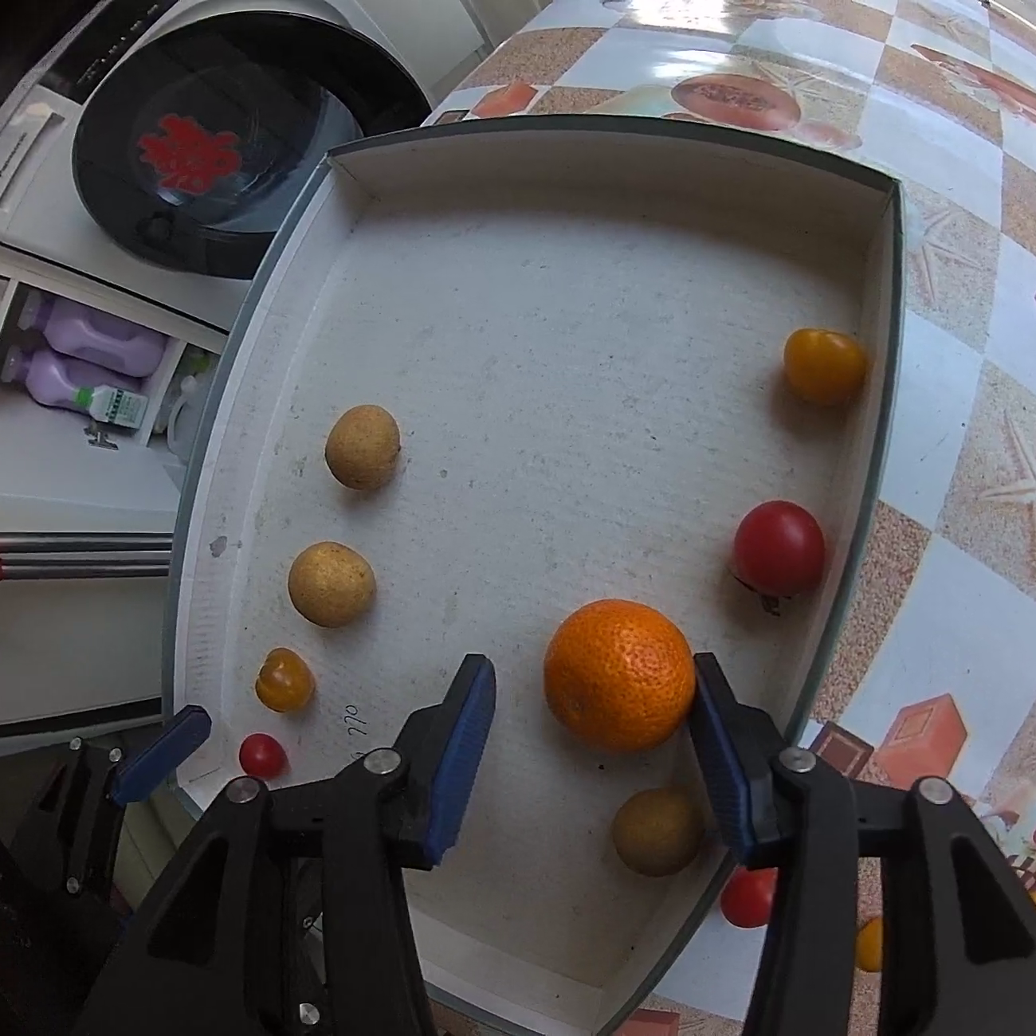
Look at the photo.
Was the camera aimed too far right to have the red cherry tomato at 778,548 centred?
no
Which way would a fan aimed from the orange at 619,674 at the red cherry tomato at 778,548 push the air, left or right as seen by the camera?
right
